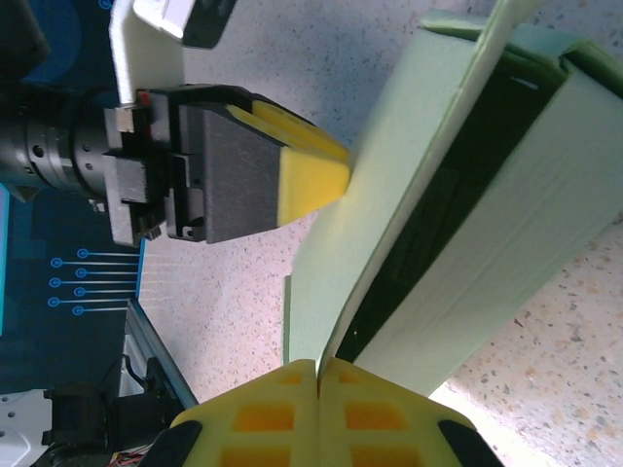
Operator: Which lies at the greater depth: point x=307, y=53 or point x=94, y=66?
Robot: Point x=94, y=66.
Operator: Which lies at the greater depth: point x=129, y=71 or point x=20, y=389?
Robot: Point x=20, y=389.
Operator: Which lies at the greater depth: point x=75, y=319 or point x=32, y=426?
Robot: Point x=75, y=319.
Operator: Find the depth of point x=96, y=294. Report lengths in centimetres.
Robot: 71.4 cm.
